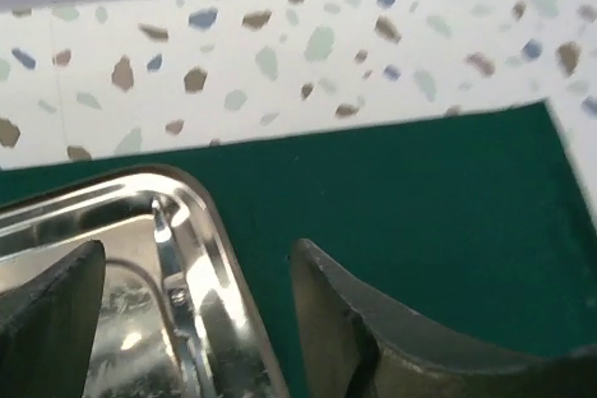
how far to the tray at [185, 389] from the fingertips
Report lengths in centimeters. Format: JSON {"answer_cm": 10.0}
